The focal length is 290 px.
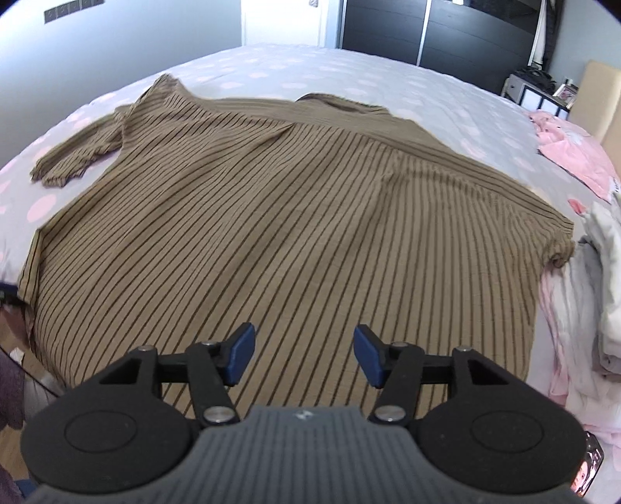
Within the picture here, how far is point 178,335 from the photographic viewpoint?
229 millimetres

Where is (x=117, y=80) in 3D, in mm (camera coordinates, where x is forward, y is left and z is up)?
(1229, 1197, 1098)

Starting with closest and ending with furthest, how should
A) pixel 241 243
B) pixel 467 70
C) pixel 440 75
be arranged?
1. pixel 241 243
2. pixel 440 75
3. pixel 467 70

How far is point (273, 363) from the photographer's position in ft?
0.728

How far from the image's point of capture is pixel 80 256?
0.924ft

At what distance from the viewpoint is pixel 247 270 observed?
275 millimetres

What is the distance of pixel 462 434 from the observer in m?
0.045

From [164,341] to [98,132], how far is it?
0.581m

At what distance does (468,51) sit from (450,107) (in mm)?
1829

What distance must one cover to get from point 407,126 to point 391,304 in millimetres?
387

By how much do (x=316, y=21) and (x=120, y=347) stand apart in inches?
103.40

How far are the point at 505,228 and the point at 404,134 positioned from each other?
24.7 cm

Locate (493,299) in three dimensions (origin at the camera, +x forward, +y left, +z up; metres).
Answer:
(0.258, -0.192, -0.044)

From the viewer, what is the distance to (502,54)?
152.1 centimetres

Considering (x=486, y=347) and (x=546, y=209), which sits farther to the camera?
(x=546, y=209)

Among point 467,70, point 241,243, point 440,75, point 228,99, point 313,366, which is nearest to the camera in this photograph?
point 313,366

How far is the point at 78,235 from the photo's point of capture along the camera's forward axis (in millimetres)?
307

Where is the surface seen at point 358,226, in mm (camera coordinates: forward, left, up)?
(320, -53, 34)

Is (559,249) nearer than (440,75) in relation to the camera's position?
Yes

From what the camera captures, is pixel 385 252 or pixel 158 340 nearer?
pixel 158 340

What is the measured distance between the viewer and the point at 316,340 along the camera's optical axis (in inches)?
9.21

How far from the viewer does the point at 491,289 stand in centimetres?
26.6

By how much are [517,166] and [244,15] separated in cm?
237.2
